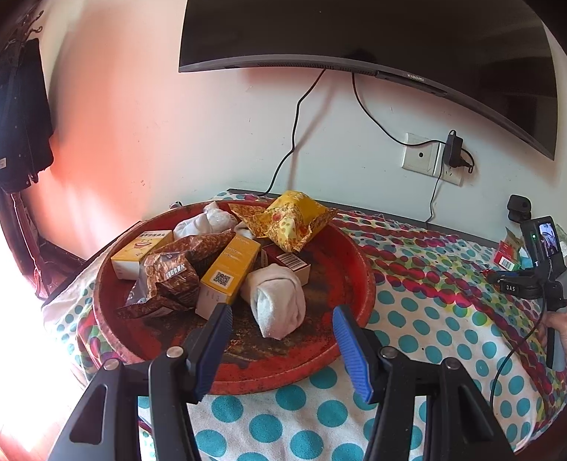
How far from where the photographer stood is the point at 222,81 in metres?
0.46

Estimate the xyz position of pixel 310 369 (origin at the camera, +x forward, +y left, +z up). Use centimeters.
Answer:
(13.6, -1.9, -9.5)

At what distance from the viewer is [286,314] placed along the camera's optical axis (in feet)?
0.58

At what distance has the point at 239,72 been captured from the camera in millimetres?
448

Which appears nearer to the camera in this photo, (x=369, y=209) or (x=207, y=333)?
(x=207, y=333)

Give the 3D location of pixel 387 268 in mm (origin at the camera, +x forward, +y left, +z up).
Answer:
(318, -158, -56)

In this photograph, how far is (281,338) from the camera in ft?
0.61

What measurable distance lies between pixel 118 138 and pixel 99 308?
70.5 centimetres

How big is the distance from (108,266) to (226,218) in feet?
0.61

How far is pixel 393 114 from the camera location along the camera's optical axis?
421 mm

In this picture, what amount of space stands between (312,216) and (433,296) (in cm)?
20.8

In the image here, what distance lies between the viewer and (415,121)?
1.356ft

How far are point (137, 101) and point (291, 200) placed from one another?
62.8cm

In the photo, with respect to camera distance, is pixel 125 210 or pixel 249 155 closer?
pixel 249 155

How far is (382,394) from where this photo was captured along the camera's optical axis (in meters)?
0.05

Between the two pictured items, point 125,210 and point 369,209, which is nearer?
point 369,209

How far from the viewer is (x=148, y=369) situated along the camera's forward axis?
0.06 meters

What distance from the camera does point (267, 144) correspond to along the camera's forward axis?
1.707ft

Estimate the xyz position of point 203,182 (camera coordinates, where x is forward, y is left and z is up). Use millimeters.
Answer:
(601, 223, 136)

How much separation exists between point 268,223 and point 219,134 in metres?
0.36

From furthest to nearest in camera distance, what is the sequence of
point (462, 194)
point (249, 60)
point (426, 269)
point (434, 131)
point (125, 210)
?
point (125, 210) > point (462, 194) > point (434, 131) > point (249, 60) > point (426, 269)

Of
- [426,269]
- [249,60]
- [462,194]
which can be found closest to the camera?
[426,269]

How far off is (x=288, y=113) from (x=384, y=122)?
8.56 inches
